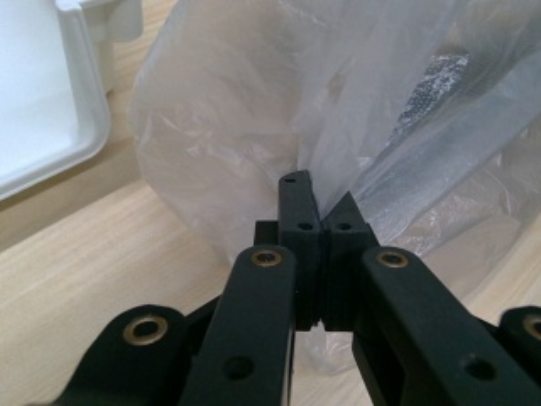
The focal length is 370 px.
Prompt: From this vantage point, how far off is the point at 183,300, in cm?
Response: 17.1

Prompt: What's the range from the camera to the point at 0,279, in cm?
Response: 15.8

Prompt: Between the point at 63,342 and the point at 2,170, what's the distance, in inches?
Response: 3.4

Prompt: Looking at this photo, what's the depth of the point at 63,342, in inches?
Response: 6.0

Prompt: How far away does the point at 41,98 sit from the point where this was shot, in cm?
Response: 19.7

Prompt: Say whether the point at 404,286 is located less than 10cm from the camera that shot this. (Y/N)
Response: Y

